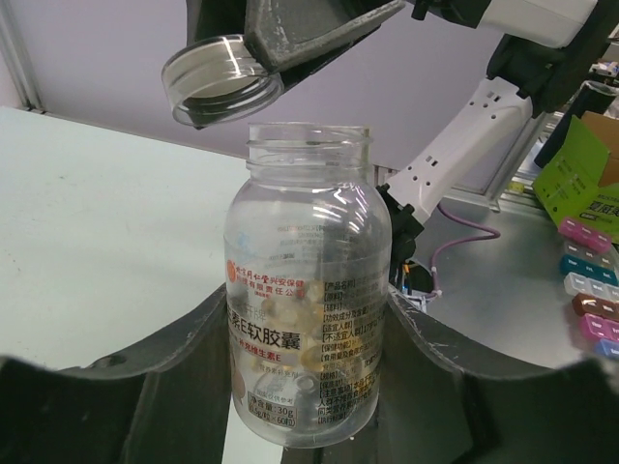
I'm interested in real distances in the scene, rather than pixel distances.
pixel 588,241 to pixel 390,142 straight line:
43.4 cm
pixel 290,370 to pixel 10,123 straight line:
89.3 cm
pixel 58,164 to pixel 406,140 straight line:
66.0 cm
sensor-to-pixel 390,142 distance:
77.9 cm
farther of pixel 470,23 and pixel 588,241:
pixel 588,241
